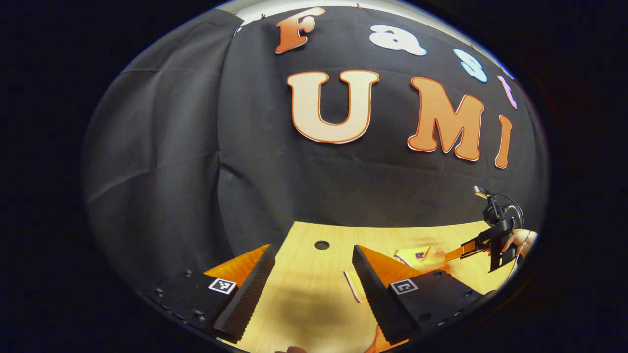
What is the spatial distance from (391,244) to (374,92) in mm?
624

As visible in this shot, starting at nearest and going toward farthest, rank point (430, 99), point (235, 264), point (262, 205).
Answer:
point (235, 264), point (430, 99), point (262, 205)

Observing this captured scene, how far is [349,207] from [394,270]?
56.2 centimetres

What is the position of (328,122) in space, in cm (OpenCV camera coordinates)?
(5.1, -23.4, 52.0)

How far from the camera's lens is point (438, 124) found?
38.2cm

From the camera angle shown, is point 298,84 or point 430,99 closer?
point 430,99

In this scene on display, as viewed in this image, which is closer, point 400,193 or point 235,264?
point 235,264

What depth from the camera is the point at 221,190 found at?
58.4 centimetres

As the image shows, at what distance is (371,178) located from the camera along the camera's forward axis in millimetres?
561

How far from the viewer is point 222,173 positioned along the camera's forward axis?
0.58 m

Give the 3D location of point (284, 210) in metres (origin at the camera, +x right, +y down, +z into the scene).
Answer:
(-0.135, 0.153, 0.681)

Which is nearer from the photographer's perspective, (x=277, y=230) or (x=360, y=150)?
(x=360, y=150)

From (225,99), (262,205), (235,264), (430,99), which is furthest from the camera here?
(262,205)

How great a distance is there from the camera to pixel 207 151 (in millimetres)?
497

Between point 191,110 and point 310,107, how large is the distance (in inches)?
17.67

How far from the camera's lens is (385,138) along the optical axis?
483mm

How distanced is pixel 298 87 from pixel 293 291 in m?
0.75

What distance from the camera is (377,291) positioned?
69mm

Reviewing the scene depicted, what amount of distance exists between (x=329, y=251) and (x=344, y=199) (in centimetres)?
24.3

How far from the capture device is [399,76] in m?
0.36

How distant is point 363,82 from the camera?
1.377 feet

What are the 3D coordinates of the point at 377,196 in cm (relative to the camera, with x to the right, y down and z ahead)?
(25.1, 7.4, 58.6)

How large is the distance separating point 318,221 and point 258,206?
0.920 feet
